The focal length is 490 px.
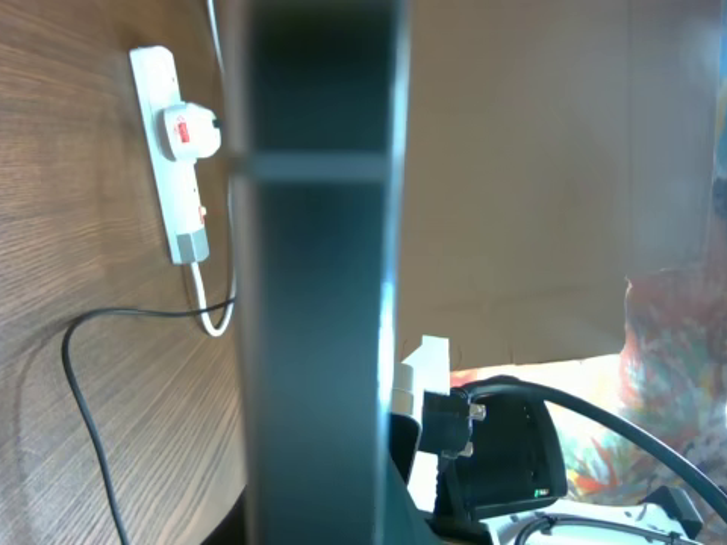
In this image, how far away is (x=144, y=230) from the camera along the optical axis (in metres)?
0.421

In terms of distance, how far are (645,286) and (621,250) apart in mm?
1752

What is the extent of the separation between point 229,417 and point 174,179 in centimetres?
29.4

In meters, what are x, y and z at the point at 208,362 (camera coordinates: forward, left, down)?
(0.536, 0.173, 0.100)

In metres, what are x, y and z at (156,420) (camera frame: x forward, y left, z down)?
(0.401, 0.174, 0.124)

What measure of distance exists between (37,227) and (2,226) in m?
0.027

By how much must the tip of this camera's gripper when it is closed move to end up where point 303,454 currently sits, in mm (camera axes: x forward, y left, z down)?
(-38, 0, -13)

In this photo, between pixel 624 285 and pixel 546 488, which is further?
pixel 624 285

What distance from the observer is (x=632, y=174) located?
2.831 feet

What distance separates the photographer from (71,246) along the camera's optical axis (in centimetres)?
31.4

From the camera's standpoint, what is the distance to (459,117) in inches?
32.29

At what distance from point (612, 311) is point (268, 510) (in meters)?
1.004

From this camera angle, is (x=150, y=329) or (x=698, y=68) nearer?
(x=150, y=329)

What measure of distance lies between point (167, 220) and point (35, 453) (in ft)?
0.820

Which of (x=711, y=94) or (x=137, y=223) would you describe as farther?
(x=711, y=94)

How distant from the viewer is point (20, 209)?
0.884 feet

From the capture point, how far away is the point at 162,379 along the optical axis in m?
0.422

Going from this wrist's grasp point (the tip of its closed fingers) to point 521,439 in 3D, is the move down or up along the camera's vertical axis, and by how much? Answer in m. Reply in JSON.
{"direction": "down", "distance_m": 0.050}

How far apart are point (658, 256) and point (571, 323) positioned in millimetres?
189

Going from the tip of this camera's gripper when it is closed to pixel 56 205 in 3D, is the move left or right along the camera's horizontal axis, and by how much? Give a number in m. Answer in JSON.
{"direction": "left", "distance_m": 0.190}

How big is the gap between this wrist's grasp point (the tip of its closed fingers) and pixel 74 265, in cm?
28.9

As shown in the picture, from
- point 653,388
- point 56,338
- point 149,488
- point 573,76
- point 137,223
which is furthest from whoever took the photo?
point 653,388

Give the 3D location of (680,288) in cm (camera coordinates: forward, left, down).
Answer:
(241.6, -150.6, 7.6)

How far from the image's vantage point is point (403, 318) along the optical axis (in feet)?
3.045

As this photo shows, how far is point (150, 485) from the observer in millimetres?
381

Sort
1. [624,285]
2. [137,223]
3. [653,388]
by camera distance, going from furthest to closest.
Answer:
[653,388] → [624,285] → [137,223]

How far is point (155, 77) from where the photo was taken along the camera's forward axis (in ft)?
1.415
